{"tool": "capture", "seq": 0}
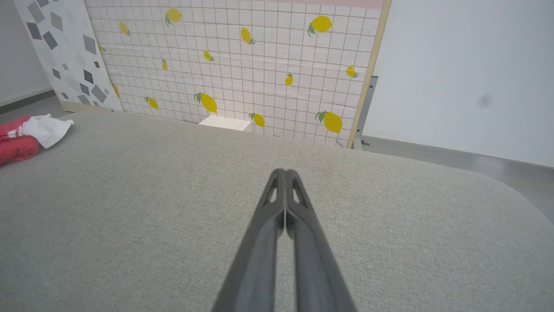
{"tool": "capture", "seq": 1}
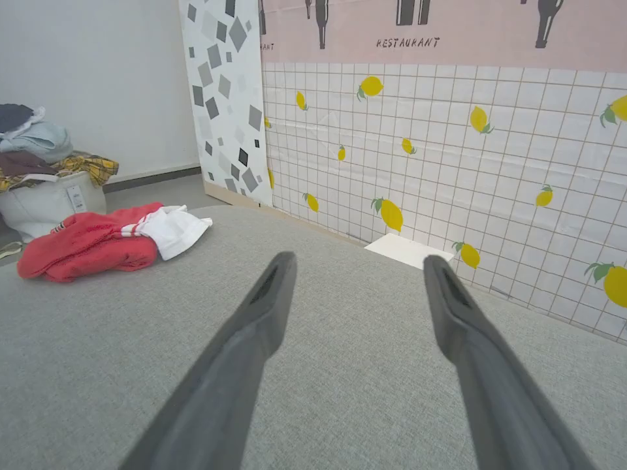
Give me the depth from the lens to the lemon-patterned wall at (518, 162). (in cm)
69 cm
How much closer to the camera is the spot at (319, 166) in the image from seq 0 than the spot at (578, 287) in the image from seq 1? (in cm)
30 cm
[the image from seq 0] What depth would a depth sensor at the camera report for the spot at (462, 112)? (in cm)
92 cm
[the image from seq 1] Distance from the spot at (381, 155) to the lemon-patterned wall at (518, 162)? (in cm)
37 cm
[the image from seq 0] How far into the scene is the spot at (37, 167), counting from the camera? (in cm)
34 cm
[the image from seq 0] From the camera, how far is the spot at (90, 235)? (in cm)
25 cm
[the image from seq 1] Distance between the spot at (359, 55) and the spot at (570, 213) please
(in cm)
67 cm
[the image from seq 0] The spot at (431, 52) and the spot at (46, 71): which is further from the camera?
the spot at (46, 71)
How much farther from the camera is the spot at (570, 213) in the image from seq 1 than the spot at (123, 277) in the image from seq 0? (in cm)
43 cm
